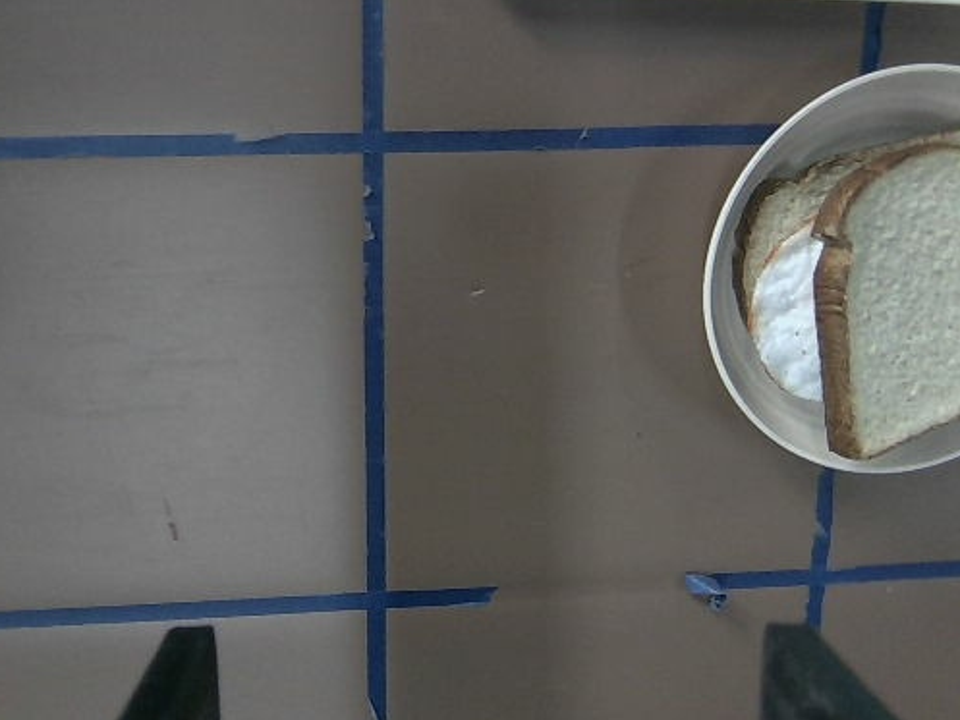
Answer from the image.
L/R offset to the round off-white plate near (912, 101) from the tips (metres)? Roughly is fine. 0.22 m right
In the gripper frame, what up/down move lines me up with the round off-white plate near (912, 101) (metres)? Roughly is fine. 0.13 m up
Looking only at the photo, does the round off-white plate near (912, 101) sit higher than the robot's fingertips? yes
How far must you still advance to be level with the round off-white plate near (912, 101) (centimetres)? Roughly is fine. roughly 28 cm
